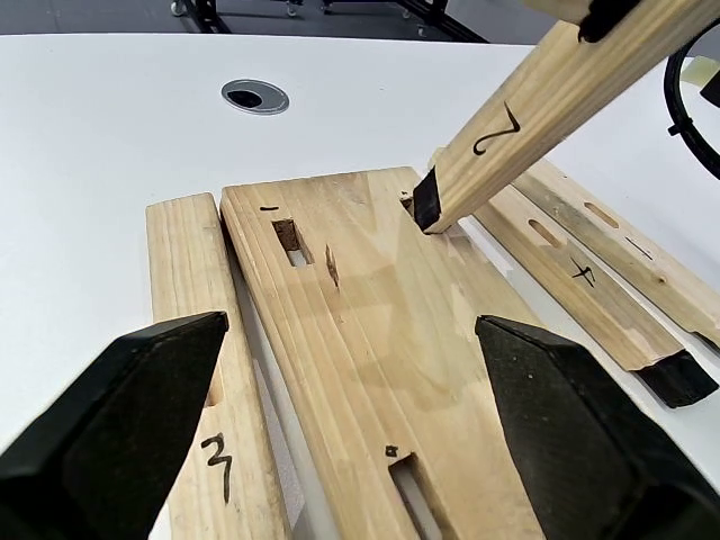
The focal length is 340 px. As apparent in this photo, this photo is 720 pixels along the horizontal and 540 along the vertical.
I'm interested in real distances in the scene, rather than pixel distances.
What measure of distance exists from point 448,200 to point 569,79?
75 millimetres

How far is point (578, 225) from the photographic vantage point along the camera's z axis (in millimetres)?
284

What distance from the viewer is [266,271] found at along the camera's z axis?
17.2cm

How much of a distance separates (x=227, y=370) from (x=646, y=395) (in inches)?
9.49

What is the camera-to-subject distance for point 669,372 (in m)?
0.201

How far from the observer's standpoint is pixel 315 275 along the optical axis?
6.94 inches

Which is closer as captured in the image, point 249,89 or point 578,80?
point 578,80

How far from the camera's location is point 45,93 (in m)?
0.255

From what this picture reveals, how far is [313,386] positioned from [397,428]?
0.038 m

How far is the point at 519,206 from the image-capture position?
0.260m

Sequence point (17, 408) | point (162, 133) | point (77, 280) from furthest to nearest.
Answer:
point (162, 133)
point (77, 280)
point (17, 408)

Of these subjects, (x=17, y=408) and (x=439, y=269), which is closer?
(x=17, y=408)

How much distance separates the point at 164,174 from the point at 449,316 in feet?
0.685

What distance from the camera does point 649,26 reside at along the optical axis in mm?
119

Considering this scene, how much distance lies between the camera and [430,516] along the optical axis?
12.9 cm

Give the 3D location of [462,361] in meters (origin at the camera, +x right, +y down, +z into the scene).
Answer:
(0.049, 0.032, 0.162)

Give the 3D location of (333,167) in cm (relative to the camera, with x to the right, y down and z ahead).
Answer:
(-2.2, -10.5, 27.9)
